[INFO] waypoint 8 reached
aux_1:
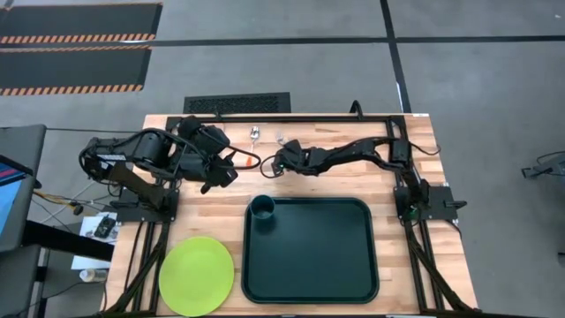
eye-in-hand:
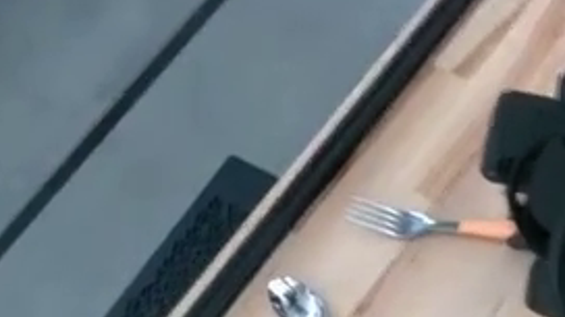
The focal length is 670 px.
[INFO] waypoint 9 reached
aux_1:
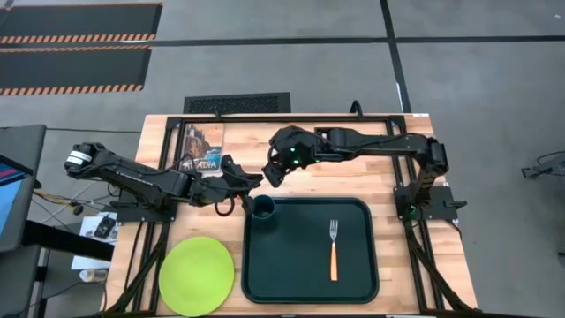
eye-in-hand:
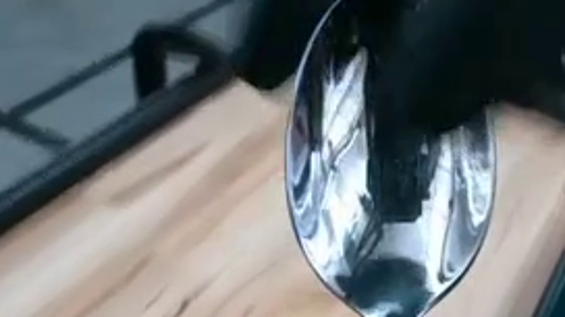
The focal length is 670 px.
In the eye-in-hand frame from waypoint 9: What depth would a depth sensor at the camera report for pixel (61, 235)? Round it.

0.5 m

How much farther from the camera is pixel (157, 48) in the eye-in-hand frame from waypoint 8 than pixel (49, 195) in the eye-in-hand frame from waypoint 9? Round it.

1.8 m

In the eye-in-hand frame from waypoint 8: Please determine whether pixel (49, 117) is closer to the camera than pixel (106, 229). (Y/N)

N

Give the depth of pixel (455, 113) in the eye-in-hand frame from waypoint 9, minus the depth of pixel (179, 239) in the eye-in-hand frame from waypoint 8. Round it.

-0.9 m

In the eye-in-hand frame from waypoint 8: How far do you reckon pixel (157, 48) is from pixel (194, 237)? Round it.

1.4 m

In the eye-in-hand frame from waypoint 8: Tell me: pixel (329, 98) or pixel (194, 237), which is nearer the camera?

pixel (194, 237)

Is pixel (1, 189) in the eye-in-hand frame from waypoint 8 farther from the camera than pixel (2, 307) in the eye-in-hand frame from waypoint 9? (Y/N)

Y

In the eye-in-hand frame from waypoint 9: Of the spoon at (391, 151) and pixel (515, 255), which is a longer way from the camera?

pixel (515, 255)

